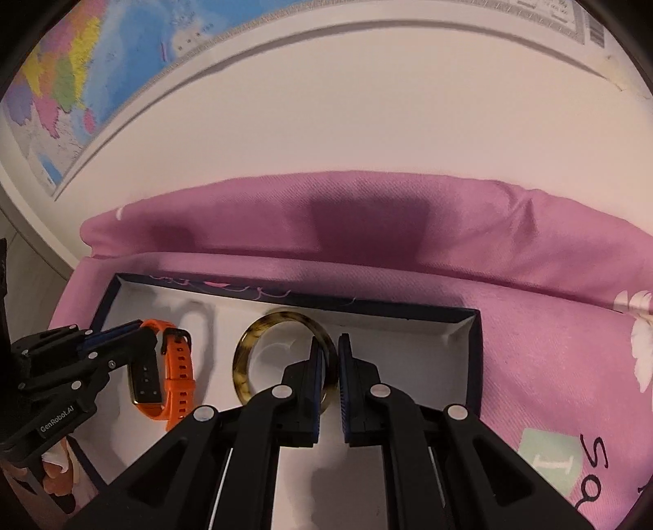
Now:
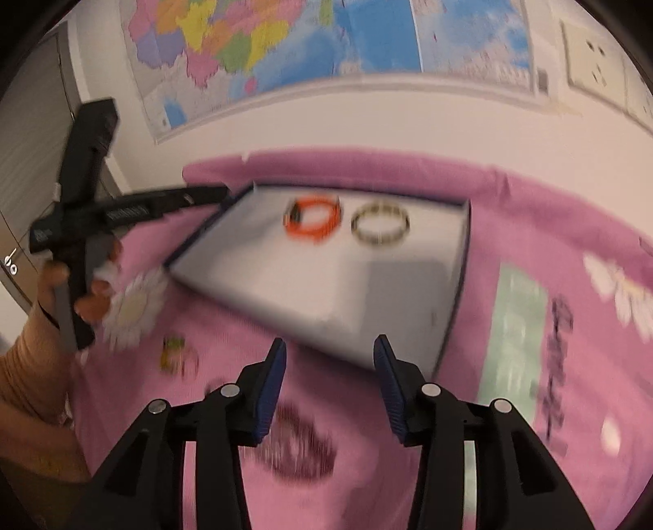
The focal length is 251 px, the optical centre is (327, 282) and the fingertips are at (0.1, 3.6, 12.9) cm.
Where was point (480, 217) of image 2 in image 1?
[491, 312]
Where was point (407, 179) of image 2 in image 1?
[334, 227]
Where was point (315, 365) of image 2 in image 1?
out of view
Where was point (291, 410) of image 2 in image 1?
out of view
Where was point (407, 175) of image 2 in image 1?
[333, 216]
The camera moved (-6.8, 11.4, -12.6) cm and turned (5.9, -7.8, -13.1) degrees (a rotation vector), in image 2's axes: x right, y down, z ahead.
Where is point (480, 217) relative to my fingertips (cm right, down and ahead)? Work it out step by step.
In image 1: (491, 312)
Lens distortion: too large to triangulate
Estimated depth: about 22.4 cm
Right of the camera: about 16.3 cm
Down from the camera: about -6.9 cm
From the fingertips = (right, down, depth) - fingertips = (16.3, -6.9, 22.4) - (0.1, 3.6, 12.9) = (16.2, -10.5, 9.5) cm
Between the fingers? no
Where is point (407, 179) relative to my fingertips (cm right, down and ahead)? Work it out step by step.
In image 1: (334, 227)
Lens distortion: too large to triangulate
Estimated depth: about 29.1 cm
Right of the camera: about 10.2 cm
Down from the camera: about -13.3 cm
From the fingertips = (right, down, depth) - fingertips = (10.2, -13.3, 29.1) - (0.1, 3.6, 12.9) = (10.1, -16.9, 16.2) cm
Between the fingers? no
